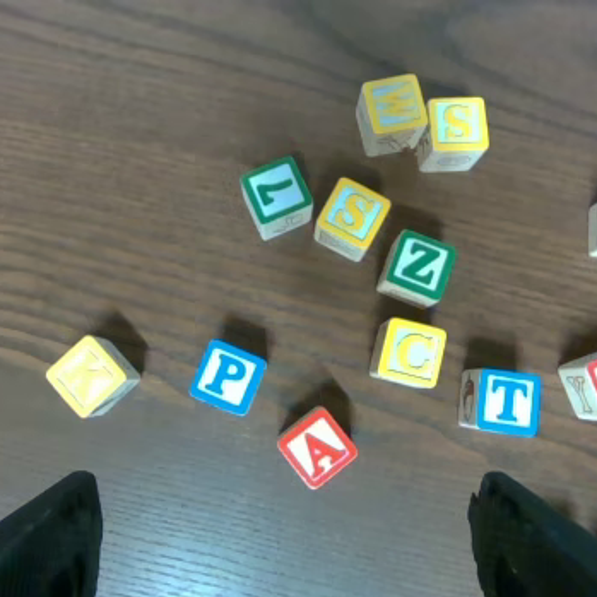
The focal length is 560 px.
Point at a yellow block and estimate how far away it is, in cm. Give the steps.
Pixel: (392, 94)
Edges: (388, 77), (400, 130)
Apparent size = √((400 - 388)² + (130 - 77)²) = 54 px
True size ≈ 3.1 cm
Distance from the camera = focal length × true size / apparent size = 560 × 3.1 / 54 = 32.1 cm
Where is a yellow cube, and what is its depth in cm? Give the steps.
Pixel: (407, 356)
Edges: (377, 345), (441, 361)
Apparent size = √((441 - 377)² + (361 - 345)²) = 66 px
True size ≈ 3.3 cm
Distance from the camera = focal length × true size / apparent size = 560 × 3.3 / 66 = 28.0 cm
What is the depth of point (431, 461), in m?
0.299
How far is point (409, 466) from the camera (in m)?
0.299
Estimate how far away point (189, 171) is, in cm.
32.3
